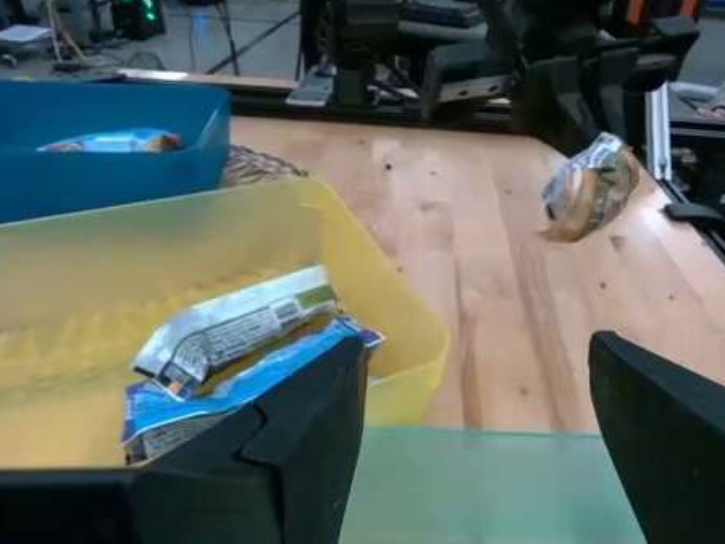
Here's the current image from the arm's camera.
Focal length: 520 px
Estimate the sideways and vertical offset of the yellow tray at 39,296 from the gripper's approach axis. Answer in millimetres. 244 millimetres to the left / 73 millimetres down.
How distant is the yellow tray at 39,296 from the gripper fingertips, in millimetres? 316 millimetres.
